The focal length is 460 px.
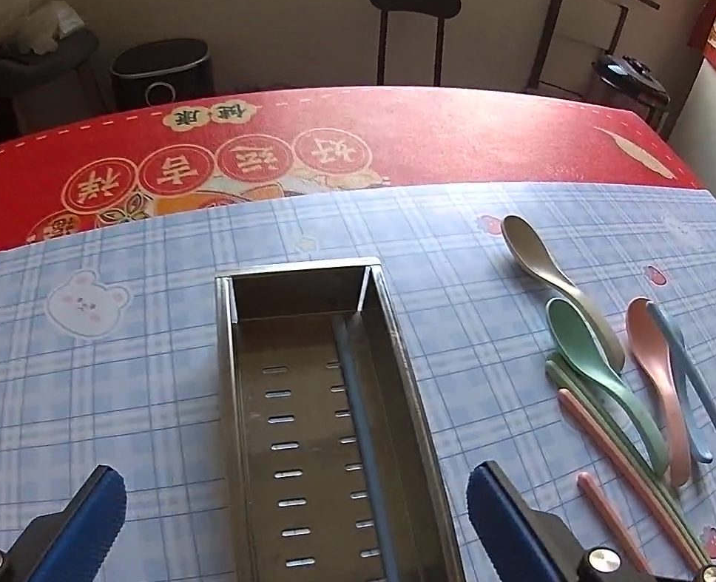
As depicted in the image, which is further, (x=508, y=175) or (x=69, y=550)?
(x=508, y=175)

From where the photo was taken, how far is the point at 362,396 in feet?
0.830

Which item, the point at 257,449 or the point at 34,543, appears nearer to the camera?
the point at 34,543

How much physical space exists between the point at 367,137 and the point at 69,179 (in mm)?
292

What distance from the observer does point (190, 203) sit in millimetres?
347

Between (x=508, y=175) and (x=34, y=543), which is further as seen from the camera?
(x=508, y=175)

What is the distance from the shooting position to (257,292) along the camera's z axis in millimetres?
265

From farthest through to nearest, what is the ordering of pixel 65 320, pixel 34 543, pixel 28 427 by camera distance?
pixel 65 320, pixel 28 427, pixel 34 543

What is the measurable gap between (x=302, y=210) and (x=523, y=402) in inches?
8.50

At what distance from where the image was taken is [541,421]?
262mm

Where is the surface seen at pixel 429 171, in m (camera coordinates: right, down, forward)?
(0.069, -0.113, 0.416)

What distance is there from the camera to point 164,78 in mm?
836

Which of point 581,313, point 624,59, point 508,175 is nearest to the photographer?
point 581,313

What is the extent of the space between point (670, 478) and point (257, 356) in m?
0.297

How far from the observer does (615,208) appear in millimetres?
438

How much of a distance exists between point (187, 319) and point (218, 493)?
11.5 cm

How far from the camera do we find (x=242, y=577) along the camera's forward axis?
0.496 ft

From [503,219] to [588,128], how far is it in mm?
355

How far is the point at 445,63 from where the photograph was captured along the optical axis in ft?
4.187

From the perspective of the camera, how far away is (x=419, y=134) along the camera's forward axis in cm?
46.0

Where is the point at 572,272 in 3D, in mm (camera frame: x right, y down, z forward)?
(182, -19, 356)

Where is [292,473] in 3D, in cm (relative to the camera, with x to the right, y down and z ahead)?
(-3.3, 9.5, 22.2)

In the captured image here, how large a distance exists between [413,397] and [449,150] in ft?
1.012
